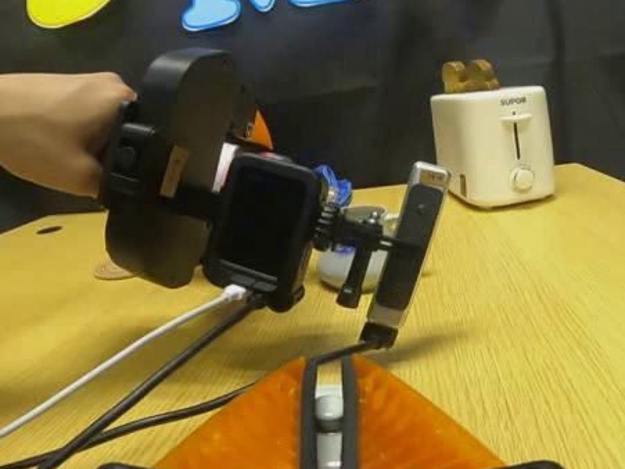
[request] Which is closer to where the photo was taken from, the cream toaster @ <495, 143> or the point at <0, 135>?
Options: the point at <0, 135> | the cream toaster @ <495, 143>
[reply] the point at <0, 135>
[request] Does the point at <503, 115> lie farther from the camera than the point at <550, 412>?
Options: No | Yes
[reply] Yes
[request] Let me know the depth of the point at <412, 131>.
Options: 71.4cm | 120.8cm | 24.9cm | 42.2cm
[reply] 71.4cm
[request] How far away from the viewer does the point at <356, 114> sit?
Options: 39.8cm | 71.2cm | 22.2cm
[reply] 71.2cm
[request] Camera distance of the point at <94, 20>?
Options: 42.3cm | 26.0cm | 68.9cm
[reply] 68.9cm
